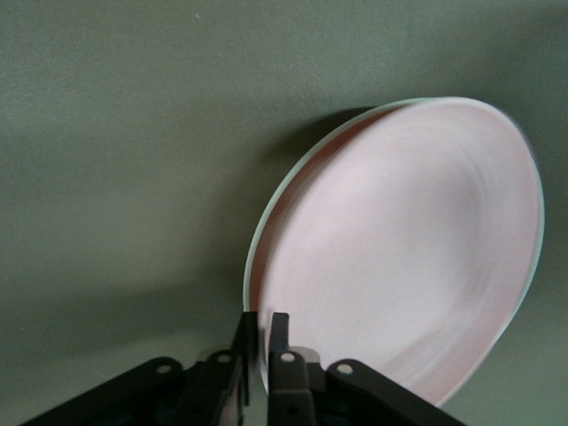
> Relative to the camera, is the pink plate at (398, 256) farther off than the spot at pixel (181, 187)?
yes
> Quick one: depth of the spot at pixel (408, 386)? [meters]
0.223 meters
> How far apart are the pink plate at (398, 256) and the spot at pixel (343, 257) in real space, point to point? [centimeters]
3.8 centimeters
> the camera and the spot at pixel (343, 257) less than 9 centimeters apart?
no
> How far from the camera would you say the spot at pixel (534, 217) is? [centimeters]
21.3 centimeters
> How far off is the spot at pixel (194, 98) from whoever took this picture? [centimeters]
16.3 centimeters
